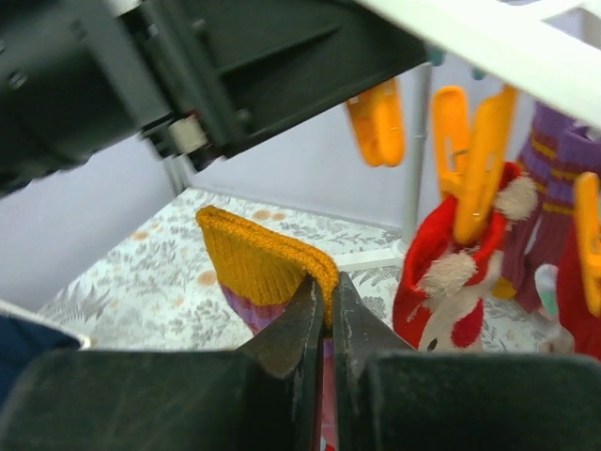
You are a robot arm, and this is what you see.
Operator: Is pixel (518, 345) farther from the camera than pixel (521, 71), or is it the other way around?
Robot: Farther: pixel (518, 345)
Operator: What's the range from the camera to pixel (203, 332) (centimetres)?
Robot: The camera is 66.0 cm from pixel (203, 332).
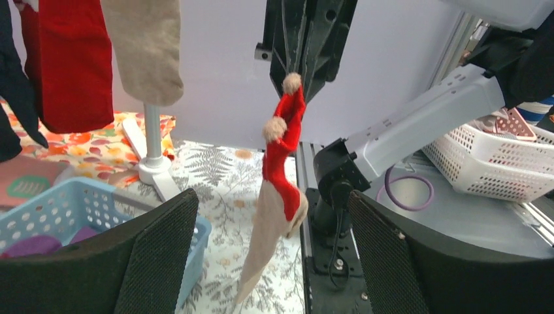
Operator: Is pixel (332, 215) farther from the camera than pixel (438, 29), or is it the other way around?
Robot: Farther: pixel (438, 29)
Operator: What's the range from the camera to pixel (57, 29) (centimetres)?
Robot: The camera is 30.7 cm from pixel (57, 29).
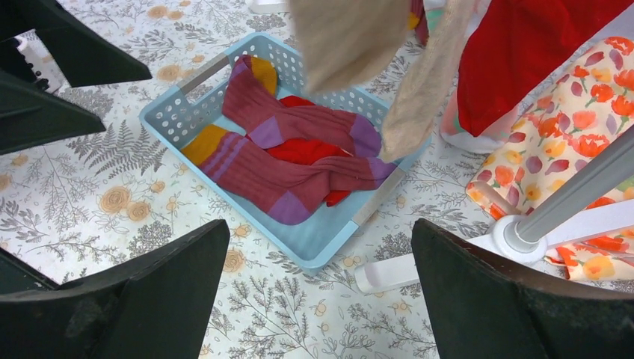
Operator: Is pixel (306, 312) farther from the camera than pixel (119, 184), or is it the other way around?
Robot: Farther: pixel (119, 184)
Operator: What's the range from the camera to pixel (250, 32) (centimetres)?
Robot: The camera is 58.4 cm from pixel (250, 32).
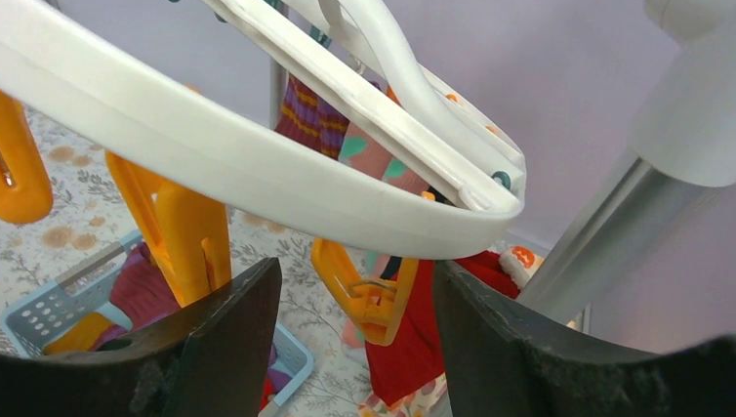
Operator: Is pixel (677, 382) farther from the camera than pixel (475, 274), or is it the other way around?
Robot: Farther: pixel (475, 274)
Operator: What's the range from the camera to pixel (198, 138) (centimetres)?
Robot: The camera is 7.2 cm from pixel (198, 138).
